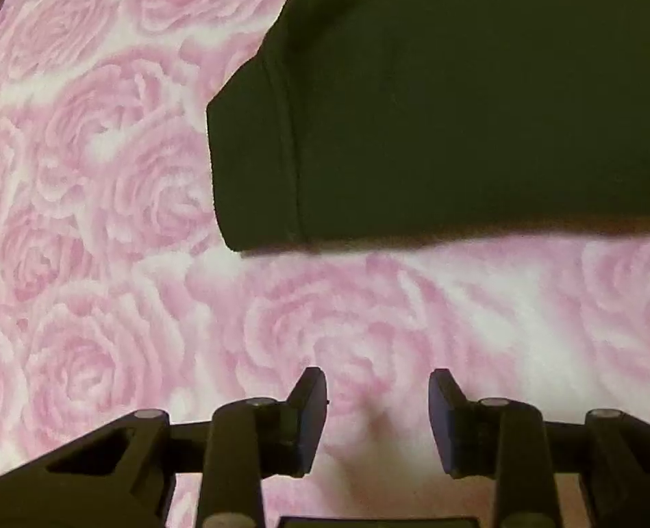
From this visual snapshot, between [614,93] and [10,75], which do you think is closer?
[614,93]

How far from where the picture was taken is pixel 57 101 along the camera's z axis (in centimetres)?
33.8

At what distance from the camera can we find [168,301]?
0.885ft

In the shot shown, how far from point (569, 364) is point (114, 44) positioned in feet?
1.206

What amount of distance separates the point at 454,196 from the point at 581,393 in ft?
0.358

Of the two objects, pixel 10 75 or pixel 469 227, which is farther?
pixel 10 75

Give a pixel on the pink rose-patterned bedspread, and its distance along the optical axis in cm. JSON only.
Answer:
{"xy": [114, 160], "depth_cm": 30.6}

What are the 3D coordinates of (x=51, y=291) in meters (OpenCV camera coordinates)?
(-0.172, 0.016, 0.290)

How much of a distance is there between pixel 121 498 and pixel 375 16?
0.258 meters

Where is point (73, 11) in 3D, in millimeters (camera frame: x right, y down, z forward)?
(-227, -219, 375)

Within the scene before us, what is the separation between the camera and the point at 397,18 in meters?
0.251

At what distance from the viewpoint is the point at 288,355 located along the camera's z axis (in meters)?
0.249

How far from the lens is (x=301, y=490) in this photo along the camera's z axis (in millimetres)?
228

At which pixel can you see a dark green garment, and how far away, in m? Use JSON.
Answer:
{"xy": [518, 71], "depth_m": 0.226}

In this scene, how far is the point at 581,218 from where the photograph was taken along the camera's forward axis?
233 millimetres

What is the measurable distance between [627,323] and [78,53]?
41.7cm

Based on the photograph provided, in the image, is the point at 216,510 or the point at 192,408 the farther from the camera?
the point at 192,408

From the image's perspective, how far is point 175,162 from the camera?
292 millimetres

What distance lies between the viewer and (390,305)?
0.801 ft
